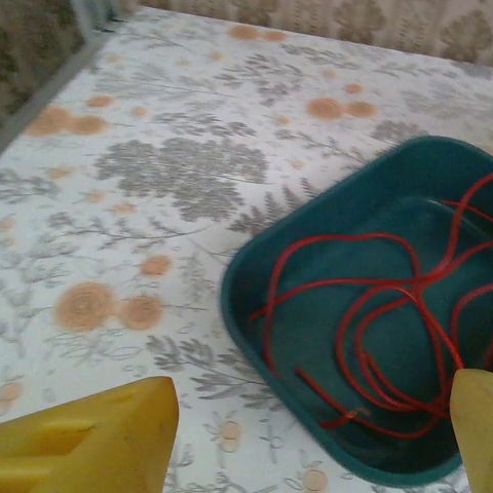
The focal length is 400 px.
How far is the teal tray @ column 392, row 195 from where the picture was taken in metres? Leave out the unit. 0.339
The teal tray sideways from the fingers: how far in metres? right: 0.070
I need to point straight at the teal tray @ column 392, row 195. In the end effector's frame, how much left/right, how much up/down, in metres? right: 0.070 / down: 0.037
